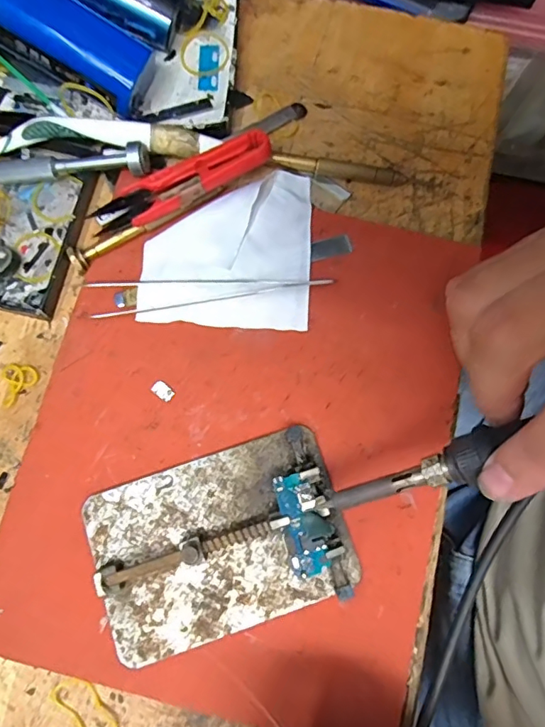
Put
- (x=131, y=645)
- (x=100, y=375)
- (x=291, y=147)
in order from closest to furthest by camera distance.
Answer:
(x=131, y=645)
(x=100, y=375)
(x=291, y=147)

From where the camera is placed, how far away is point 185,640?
0.231 m

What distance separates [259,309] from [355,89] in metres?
0.150

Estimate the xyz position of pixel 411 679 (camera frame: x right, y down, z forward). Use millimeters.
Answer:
(66, 149, 239)

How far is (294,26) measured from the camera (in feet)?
1.004

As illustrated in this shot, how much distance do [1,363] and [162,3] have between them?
0.697 feet

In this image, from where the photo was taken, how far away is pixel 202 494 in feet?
0.803

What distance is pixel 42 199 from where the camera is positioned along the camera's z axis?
27.8 centimetres

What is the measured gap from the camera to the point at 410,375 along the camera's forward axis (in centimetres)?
26.1

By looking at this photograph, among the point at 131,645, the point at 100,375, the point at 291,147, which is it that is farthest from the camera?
the point at 291,147

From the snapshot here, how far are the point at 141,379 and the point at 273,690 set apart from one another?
159mm

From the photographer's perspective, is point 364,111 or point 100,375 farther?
point 364,111

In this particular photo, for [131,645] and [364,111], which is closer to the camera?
[131,645]

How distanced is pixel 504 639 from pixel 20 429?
32.1 centimetres

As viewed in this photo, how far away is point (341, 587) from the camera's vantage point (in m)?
0.229

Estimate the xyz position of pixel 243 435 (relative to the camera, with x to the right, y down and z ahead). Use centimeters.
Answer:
(-1.5, 3.6, 25.4)

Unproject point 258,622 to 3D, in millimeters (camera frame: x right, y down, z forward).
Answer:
(-6, 120, 233)

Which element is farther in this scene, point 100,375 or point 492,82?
point 492,82

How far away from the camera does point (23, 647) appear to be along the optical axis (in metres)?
0.232

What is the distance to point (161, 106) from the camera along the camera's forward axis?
0.961 ft

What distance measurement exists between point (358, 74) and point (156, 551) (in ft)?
0.947

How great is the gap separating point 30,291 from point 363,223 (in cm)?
18.4

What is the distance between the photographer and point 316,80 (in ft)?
0.986
